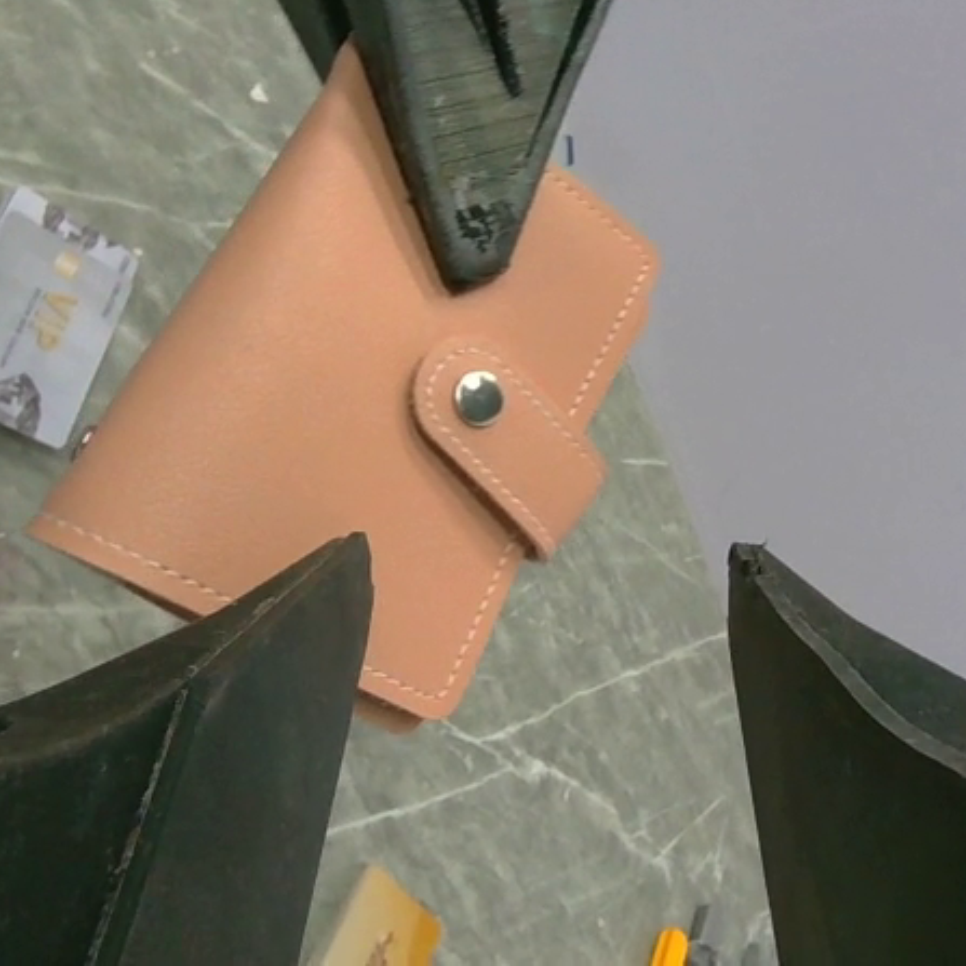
Suppose a camera move to centre the silver-grey credit card near (37, 307) is too large. Which side of centre will the silver-grey credit card near (37, 307) end up on, right or left?
Answer:
right
Placing a thin print of this photo face up on a lightbox and looking down, which side would the silver-grey credit card near (37, 307) appear on: left or right?
Answer:
left
